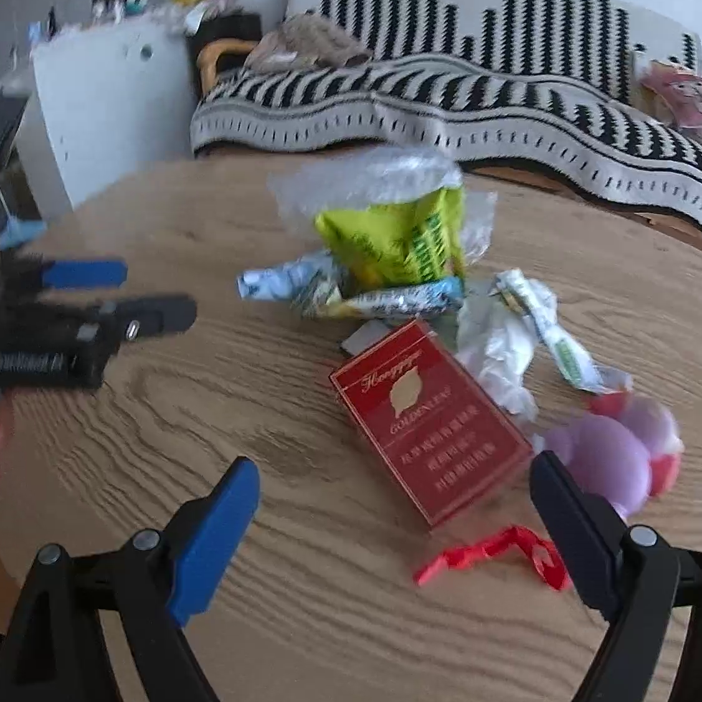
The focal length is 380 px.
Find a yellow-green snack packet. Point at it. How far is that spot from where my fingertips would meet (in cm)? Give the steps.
Where the fingertips would meet: pixel (399, 466), depth ~ 12.9 cm
Yellow-green snack packet: pixel (406, 242), depth ~ 20.6 cm
Forward = object depth - fingertip depth = 20.6 - 12.9 = 7.7 cm
Right of the fingertips ~ 0.5 cm
Down from the fingertips ~ -10.2 cm
Total distance = sqrt(forward**2 + right**2 + down**2) = sqrt(7.7**2 + 0.5**2 + (-10.2)**2) = 12.8 cm
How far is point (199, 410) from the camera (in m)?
0.205
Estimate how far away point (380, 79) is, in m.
0.794
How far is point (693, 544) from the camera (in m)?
0.148
